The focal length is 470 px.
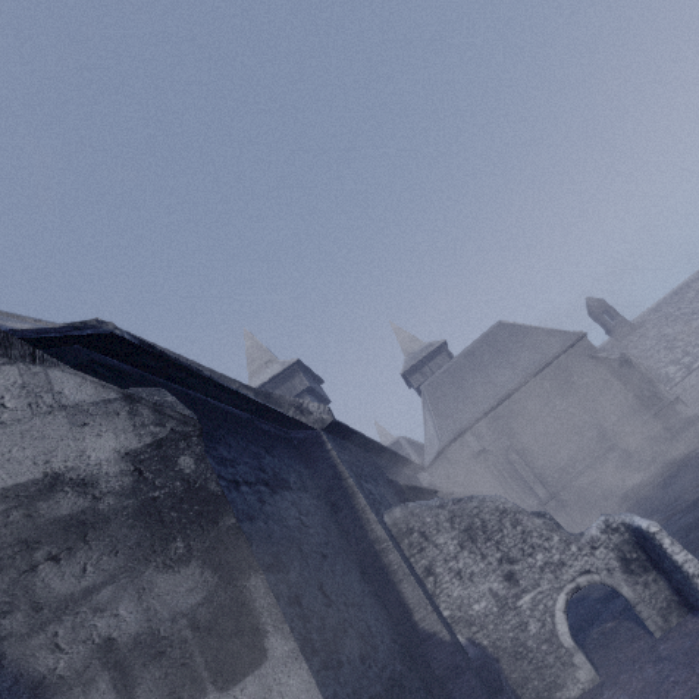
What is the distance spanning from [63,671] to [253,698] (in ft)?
2.99

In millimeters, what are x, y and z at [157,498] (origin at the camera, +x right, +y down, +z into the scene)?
(-1167, 924, 3083)

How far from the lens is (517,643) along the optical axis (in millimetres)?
8923

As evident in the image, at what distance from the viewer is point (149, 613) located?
105 inches

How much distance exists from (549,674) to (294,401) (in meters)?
7.46

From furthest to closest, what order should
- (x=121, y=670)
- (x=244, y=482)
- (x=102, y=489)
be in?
(x=244, y=482), (x=102, y=489), (x=121, y=670)

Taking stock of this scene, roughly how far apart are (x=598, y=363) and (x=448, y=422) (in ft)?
29.2

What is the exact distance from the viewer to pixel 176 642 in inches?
103

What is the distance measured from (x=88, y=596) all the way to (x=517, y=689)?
360 inches

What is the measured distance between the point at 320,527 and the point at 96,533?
21.3 feet

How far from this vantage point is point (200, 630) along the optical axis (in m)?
2.69

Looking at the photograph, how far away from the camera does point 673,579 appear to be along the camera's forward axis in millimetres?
7889

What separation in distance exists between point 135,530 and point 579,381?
25.2 metres

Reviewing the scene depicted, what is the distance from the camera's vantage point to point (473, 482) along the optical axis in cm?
2515

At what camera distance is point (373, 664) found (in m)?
7.07

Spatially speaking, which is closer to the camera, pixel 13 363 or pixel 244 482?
pixel 13 363

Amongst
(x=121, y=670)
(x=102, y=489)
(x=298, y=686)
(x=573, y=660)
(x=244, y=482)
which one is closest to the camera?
(x=121, y=670)

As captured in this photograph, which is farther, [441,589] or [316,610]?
[441,589]

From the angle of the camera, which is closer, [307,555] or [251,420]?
[307,555]

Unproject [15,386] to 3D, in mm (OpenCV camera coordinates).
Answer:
(-2078, 233, 3193)

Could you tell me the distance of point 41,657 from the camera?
238cm

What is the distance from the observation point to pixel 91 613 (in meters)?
2.57

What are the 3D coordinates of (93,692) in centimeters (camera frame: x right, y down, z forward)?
(-117, 159, 236)
